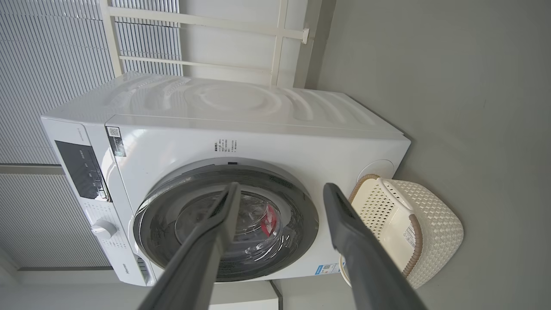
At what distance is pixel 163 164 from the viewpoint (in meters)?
0.447

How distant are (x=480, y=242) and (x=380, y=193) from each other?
20.6 centimetres

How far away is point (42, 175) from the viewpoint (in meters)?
1.180

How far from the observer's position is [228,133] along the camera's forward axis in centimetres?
43.0

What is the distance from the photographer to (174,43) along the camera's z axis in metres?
1.014

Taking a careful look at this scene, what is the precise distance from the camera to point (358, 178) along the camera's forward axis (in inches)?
20.96

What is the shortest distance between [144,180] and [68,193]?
1293 millimetres

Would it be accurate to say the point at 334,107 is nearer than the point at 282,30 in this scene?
Yes

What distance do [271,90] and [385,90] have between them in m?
0.357

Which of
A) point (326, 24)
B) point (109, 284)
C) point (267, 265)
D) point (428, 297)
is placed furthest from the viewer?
point (109, 284)

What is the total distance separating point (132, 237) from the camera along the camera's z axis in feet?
1.791

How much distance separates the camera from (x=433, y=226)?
359mm

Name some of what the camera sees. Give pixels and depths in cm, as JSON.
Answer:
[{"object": "round dial", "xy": [103, 229], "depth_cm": 51.7}, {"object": "control panel", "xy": [81, 167], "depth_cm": 44.2}]

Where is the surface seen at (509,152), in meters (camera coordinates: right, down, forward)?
(0.379, -0.002, 0.318)

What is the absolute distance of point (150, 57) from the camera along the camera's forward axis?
40.52 inches

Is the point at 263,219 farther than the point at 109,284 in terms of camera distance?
No

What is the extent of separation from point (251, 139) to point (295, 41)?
0.897 meters

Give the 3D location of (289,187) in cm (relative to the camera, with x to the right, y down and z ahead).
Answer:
(3.4, 7.4, 46.3)
